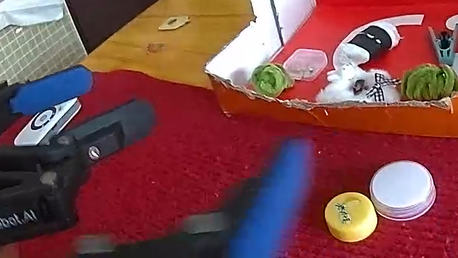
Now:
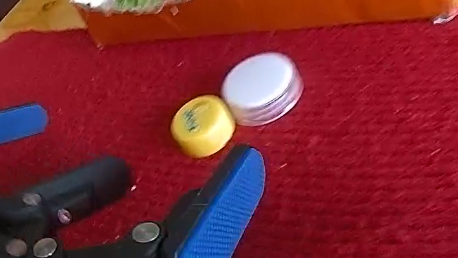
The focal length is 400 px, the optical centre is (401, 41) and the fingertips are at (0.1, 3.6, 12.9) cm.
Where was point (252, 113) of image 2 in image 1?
[395, 211]
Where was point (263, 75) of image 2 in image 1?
[407, 181]
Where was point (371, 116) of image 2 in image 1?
out of view
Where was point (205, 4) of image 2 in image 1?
[356, 112]
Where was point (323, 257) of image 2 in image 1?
out of view
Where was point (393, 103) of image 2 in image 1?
out of view
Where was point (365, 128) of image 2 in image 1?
out of view
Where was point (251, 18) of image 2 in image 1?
[392, 125]
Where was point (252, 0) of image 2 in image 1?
[400, 115]
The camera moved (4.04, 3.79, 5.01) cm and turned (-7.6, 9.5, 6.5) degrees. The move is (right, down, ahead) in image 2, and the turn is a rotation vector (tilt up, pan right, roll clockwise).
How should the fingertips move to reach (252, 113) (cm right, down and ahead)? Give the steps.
Same point in image 1: (395, 211)
Lens distortion: too large to triangulate
Depth by eye ≈ 17.6 cm
Right of the camera ≈ -7.0 cm
Down from the camera ≈ 3.4 cm
From the fingertips = (right, down, depth) - fingertips = (-7.0, 3.4, 17.6) - (0.1, 3.6, 12.9) = (-7.1, -0.2, 4.7) cm
If I closed now, would that point be between the fingertips? no
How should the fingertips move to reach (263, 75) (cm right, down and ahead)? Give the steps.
Same point in image 1: (407, 181)
Lens distortion: too large to triangulate
Depth by eye ≈ 18.9 cm
Right of the camera ≈ -6.9 cm
Down from the camera ≈ 1.7 cm
From the fingertips = (right, down, depth) - fingertips = (-6.9, 1.7, 18.9) - (0.1, 3.6, 12.9) = (-7.0, -1.9, 6.0) cm
If I closed now, would that point be between the fingertips? no
